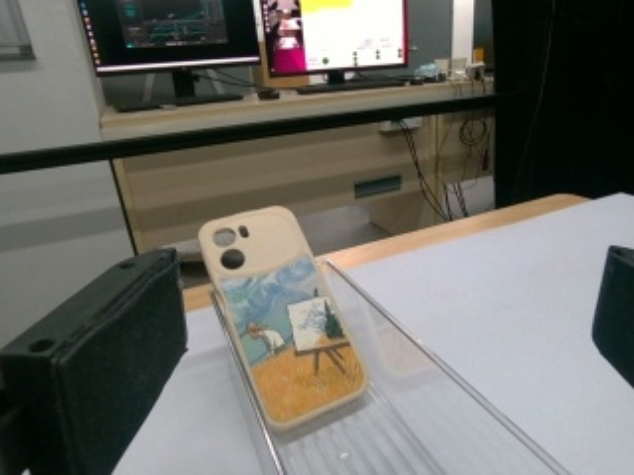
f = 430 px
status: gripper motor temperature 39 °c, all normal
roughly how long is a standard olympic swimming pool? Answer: an olympic swimming pool is 50 metres long.
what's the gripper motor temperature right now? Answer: the gripper motor is at 39 °c.
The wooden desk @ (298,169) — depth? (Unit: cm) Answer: The wooden desk @ (298,169) sits 156.4 cm from the camera.
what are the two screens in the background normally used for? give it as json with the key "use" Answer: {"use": "showing a computer's display"}
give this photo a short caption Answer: painted phone case between gripper fingers
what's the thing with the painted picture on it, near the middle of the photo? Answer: it's a phone case with a painting-style design on it.
